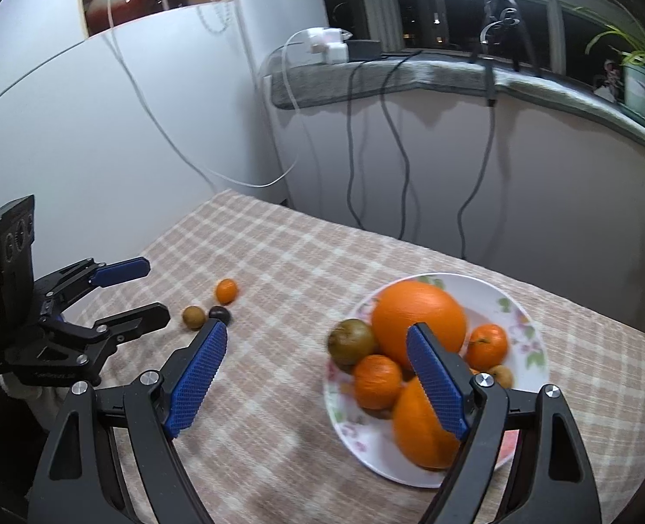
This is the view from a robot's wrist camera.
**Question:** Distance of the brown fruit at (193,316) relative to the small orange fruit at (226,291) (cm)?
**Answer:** 4.8

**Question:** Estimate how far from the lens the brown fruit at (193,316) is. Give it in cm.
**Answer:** 26.4

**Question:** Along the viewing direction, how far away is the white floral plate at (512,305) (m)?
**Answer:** 0.189

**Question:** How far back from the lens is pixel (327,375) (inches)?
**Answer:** 7.2

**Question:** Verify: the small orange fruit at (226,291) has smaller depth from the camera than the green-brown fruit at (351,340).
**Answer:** no

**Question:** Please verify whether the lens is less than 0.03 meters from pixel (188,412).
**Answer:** no

